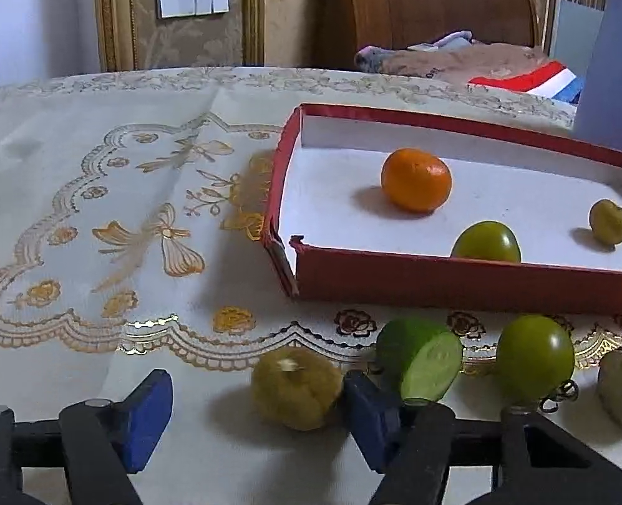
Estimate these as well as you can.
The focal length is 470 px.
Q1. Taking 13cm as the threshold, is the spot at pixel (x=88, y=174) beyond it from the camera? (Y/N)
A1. Y

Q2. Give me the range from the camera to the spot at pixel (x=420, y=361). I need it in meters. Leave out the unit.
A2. 0.158

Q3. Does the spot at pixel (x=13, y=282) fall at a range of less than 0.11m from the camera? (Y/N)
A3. N

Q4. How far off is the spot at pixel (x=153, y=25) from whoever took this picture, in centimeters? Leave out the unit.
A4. 81.7

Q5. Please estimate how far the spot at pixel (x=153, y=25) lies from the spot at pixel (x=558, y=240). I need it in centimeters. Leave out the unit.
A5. 84.3

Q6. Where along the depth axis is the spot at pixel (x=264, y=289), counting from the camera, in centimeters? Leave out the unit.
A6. 21.7

